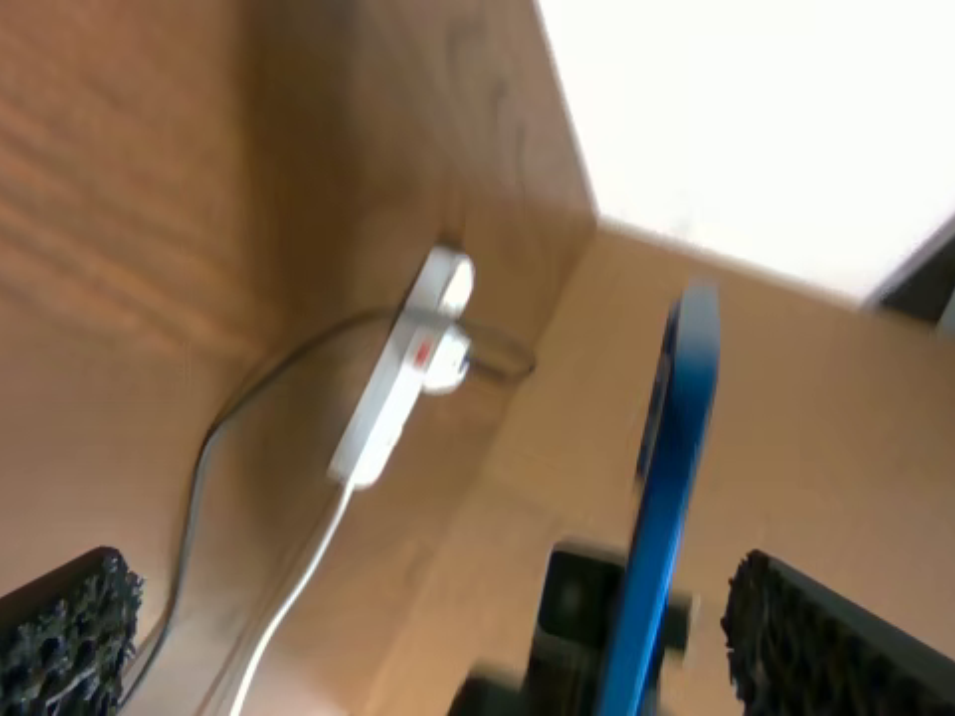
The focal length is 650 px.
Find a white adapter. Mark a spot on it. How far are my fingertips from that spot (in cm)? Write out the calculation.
Where the fingertips would meet: pixel (432, 587), depth ≈ 9.5 cm
White adapter: pixel (422, 364), depth ≈ 50.3 cm
Ahead = object depth - fingertip depth = 50.3 - 9.5 = 40.8 cm
Right of the fingertips ≈ -1.1 cm
Down from the fingertips ≈ -2.9 cm
Straight-line distance = √(ahead² + right² + down²) = √(40.8² + (-1.1)² + (-2.9)²) = 40.9 cm
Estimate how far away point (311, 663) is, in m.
0.684
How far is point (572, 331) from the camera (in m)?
0.931
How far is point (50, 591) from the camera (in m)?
0.077
